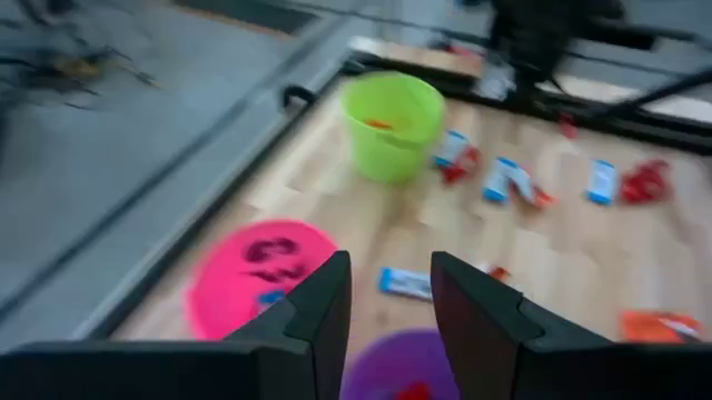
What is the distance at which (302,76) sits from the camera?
2411 mm

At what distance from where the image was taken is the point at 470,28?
2.860 metres

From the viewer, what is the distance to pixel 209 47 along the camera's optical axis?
2.720m

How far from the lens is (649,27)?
30.91 inches

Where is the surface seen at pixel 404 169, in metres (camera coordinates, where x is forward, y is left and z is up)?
(0.545, -0.068, 0.051)

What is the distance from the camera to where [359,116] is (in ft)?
1.923

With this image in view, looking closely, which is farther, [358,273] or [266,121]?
[266,121]

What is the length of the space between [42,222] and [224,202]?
1665 mm

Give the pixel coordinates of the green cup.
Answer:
[391,122]

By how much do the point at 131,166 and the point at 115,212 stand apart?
1.060 ft

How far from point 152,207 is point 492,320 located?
1890mm

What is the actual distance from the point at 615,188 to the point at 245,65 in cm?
250.2

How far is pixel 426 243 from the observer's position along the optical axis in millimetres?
495

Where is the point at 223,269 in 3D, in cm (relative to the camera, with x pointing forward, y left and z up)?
(37.2, 14.1, -6.9)

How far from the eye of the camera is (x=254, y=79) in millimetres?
2405

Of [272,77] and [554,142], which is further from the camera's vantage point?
[272,77]

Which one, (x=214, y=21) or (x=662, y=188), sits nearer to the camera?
(x=662, y=188)

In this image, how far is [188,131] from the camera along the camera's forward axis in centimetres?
204.6
